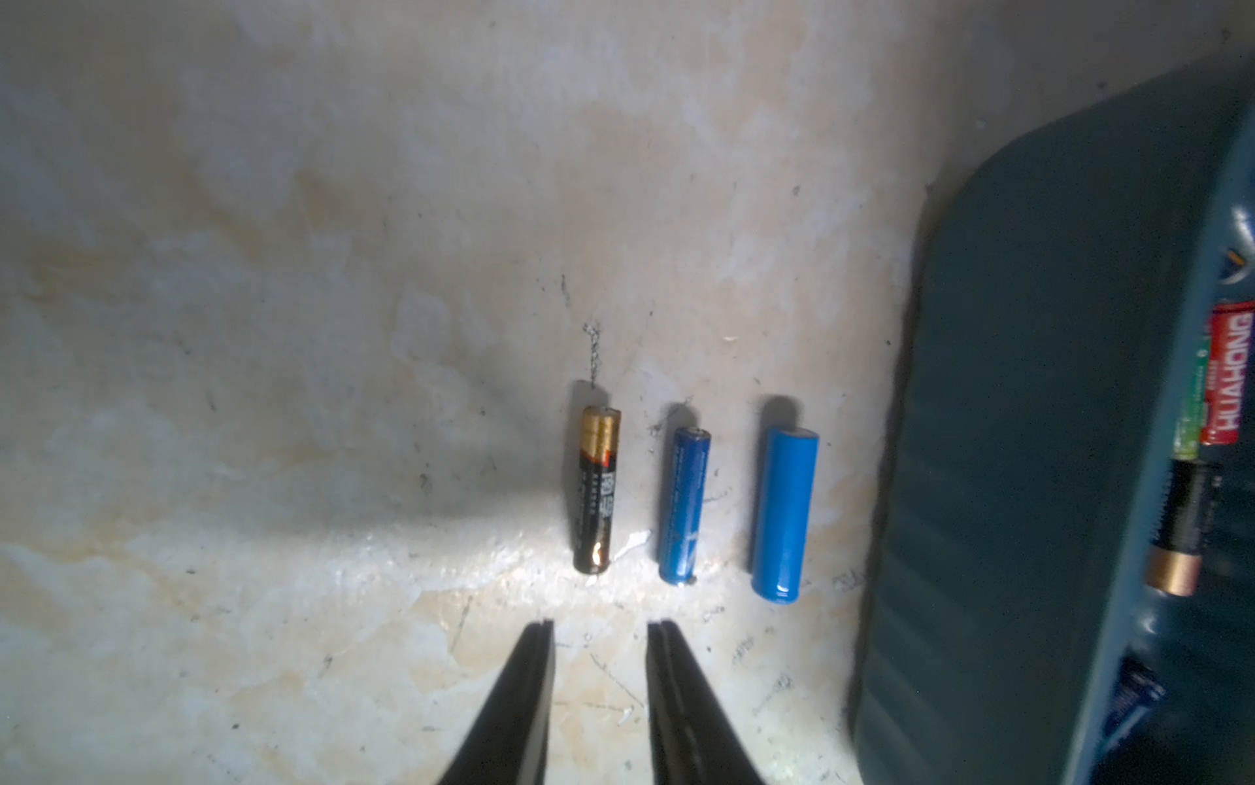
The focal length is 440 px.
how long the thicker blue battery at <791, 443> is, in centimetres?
I'd guess 4.9 centimetres.
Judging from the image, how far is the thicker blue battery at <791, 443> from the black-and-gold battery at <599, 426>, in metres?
About 0.055 metres.
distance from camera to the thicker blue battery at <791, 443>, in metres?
0.124 metres from the camera.
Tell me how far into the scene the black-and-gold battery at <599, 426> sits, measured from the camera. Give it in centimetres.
Maybe 11.4 centimetres.
